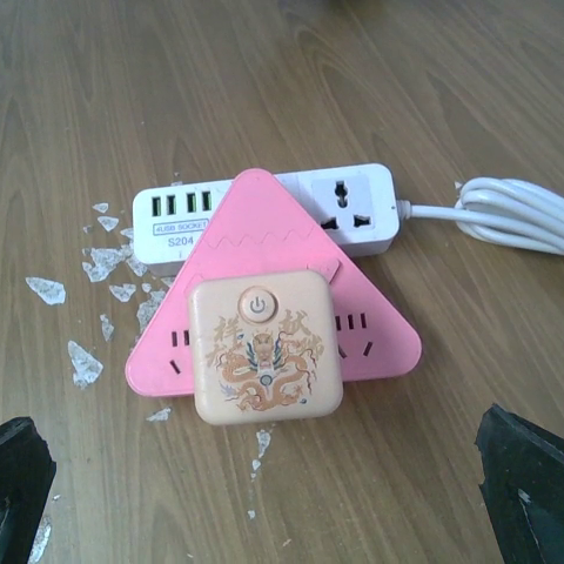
Q: After turning the image a quarter turn counterclockwise, would the white power strip sit below or above the pink socket block at 261,232?
A: above
Q: Pulled directly away from the camera, would the white power strip lead the way ahead of the beige cube plug?
A: yes
Q: With depth measured from the camera, does `depth(the beige cube plug) < depth(the white power strip)` hold?
A: yes
Q: If a push sent the white power strip sliding away from the pink socket block at 261,232, which direction would it head from the camera's viewpoint, right or left?
A: right
Q: Printing this photo line by line beginning at the top, would the beige cube plug start printing later than the white power strip?
A: yes
Q: If you crop this photo a little at a time from the top edge, which of the beige cube plug or the pink socket block at 261,232 gets cut off first?
A: the pink socket block
